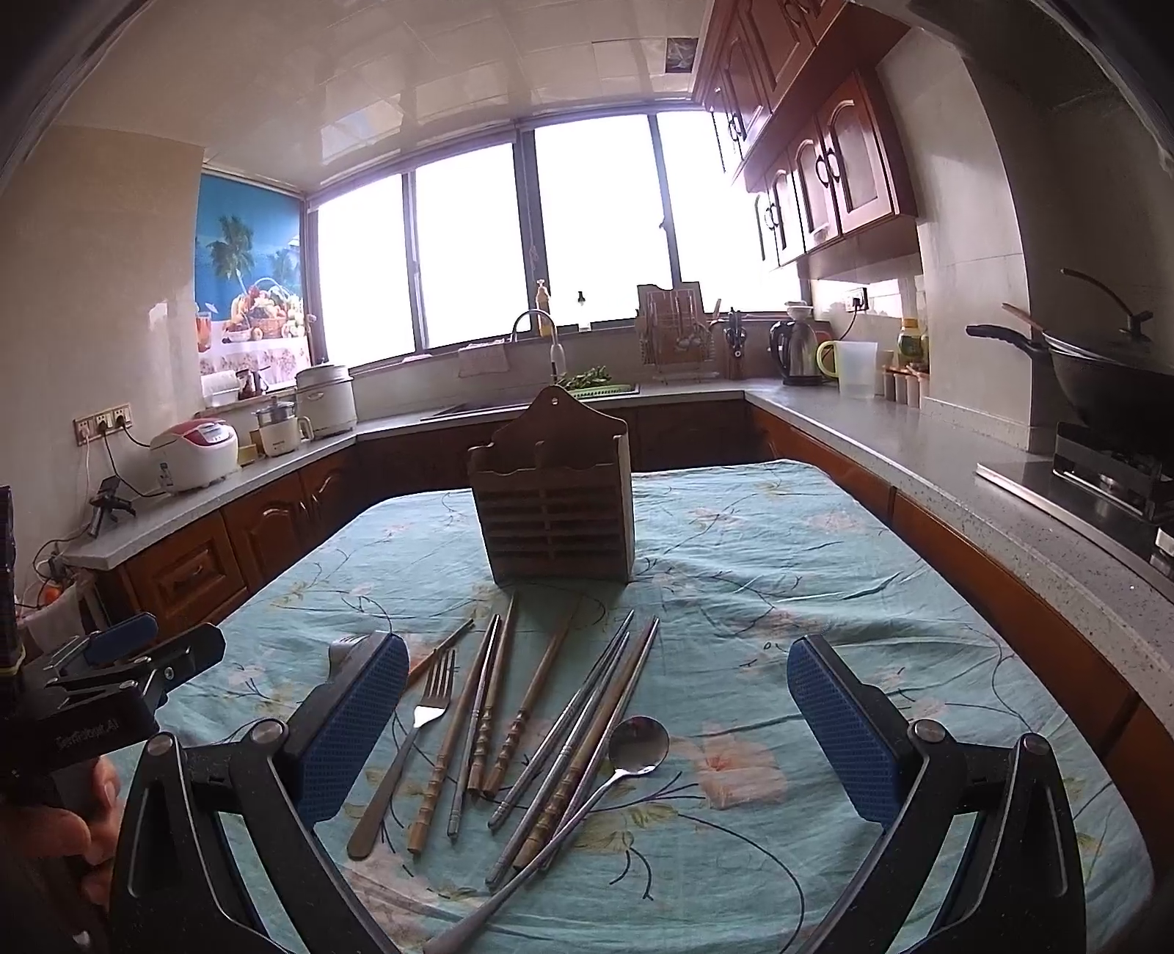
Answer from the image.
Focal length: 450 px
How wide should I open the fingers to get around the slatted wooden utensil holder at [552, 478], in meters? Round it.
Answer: about 0.14 m
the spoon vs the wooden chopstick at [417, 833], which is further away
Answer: the spoon
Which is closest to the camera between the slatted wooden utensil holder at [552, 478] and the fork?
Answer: the fork
